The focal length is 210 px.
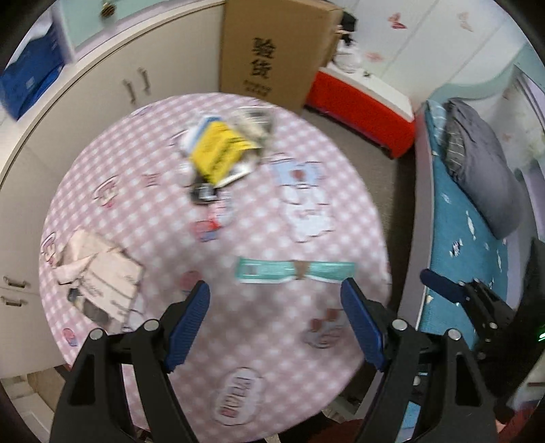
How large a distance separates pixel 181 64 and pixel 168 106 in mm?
545

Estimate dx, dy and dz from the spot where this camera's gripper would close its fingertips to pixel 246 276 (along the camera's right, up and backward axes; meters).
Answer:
(-0.032, -0.023, -0.110)

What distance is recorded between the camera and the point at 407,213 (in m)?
1.22

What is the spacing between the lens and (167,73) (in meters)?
0.55

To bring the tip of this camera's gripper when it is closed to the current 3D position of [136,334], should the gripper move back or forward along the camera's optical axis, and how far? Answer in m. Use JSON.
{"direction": "back", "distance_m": 0.068}

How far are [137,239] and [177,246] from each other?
0.06 meters

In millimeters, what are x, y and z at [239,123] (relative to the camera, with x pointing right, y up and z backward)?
(-41, 125, -227)

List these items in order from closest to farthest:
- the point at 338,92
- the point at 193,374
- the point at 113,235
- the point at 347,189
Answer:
the point at 193,374
the point at 113,235
the point at 347,189
the point at 338,92

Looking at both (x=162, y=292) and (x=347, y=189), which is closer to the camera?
(x=162, y=292)

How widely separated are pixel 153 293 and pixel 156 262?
0.04 meters

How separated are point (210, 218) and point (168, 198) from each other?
67mm

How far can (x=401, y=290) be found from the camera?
1036mm

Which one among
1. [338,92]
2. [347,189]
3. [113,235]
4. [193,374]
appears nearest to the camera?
[193,374]

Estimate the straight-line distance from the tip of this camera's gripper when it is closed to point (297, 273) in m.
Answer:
0.13

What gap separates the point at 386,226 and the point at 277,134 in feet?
3.56

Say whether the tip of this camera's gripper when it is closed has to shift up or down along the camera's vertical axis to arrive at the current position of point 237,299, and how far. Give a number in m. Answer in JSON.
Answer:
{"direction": "down", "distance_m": 0.048}

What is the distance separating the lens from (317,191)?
0.29 m

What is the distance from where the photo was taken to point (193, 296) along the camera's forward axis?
95mm

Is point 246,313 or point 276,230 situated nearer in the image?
point 246,313

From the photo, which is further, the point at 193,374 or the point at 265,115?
the point at 265,115

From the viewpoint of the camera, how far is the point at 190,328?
0.09 m

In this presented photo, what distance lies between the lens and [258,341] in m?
0.22

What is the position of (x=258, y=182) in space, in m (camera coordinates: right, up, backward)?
(-0.021, 0.061, -0.280)

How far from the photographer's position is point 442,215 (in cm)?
73.3

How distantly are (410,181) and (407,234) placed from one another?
1.492 feet

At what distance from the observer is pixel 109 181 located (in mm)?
238

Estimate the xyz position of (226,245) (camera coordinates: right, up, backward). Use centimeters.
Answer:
(-5.8, -2.1, -24.7)
